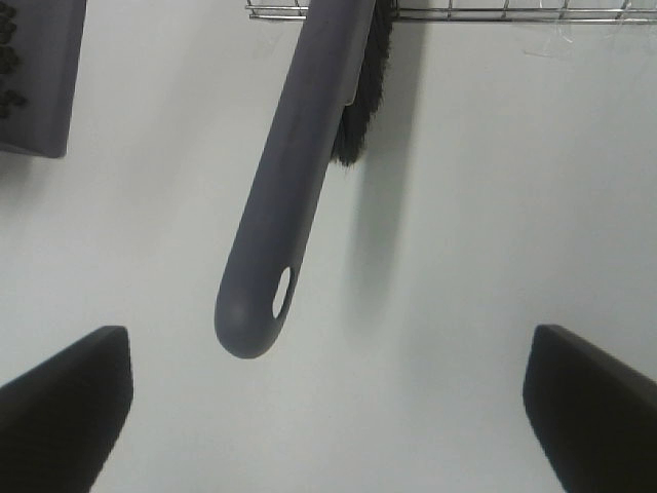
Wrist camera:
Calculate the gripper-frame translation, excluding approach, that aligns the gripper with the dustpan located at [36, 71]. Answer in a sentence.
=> The offset is 0.226 metres to the left and 0.042 metres up.
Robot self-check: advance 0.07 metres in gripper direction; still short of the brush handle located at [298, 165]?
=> Yes.
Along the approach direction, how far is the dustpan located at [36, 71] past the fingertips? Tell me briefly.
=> 0.335 metres along the approach axis.
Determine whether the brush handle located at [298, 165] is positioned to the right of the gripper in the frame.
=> No.
